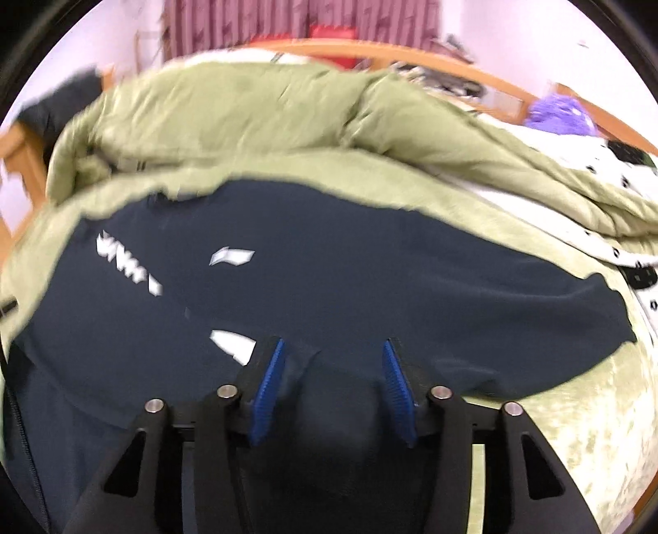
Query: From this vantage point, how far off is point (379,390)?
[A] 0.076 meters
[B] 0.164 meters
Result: B
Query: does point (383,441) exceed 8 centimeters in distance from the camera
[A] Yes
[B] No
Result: A
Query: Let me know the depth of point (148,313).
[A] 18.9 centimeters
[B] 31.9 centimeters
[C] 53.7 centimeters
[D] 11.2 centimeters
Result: A
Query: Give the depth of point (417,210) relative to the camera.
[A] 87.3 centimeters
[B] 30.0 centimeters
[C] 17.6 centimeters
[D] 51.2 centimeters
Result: B
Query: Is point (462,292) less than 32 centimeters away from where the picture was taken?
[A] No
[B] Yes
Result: B
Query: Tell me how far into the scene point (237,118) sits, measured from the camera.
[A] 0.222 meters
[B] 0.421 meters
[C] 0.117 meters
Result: B
